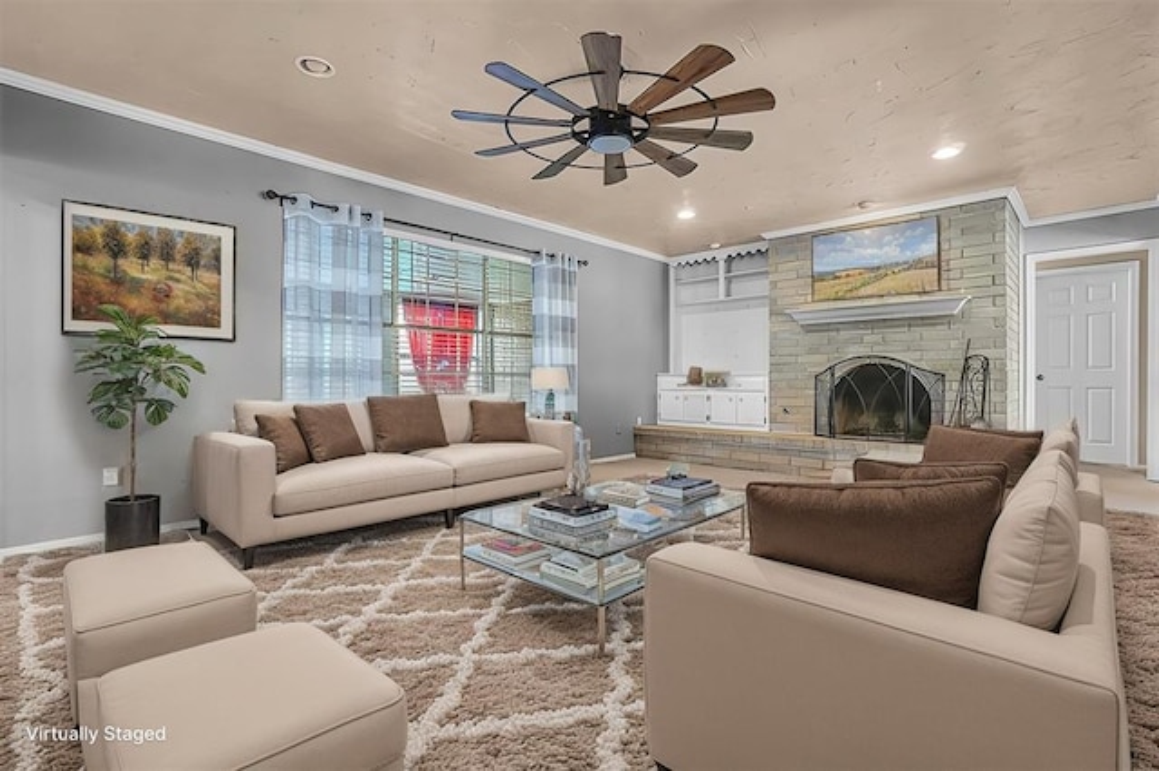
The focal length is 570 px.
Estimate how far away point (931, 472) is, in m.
1.43
